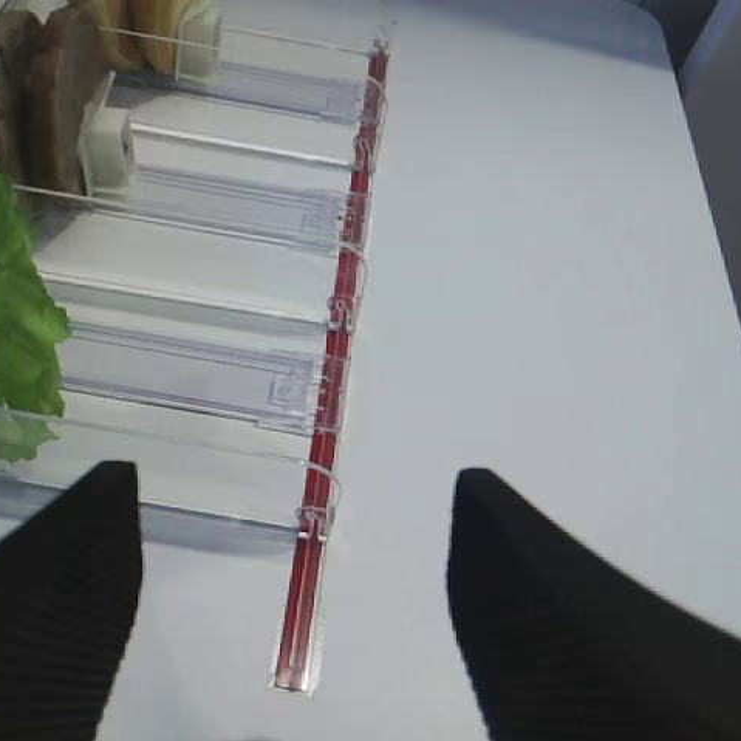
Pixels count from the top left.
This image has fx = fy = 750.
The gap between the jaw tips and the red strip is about 23.2 cm.
